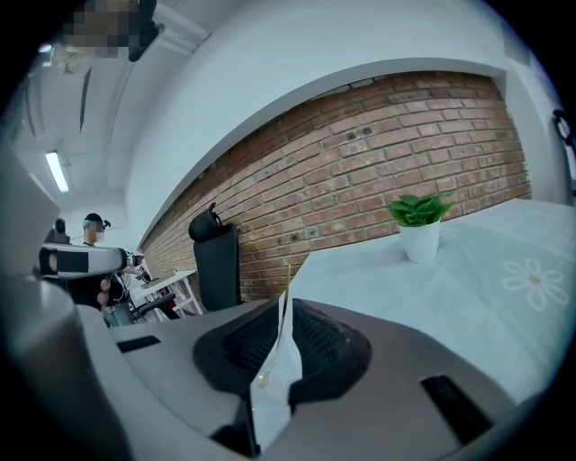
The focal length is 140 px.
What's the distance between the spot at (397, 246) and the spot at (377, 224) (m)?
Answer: Estimated: 0.142 metres.
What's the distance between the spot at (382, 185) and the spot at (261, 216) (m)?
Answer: Estimated: 0.583 metres.
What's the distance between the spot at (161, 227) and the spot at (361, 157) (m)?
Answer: Estimated: 2.084 metres.
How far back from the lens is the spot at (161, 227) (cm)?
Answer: It's about 134.7 centimetres away.
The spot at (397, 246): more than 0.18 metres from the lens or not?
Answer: yes
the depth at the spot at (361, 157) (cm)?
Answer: I'd estimate 47.3 centimetres.
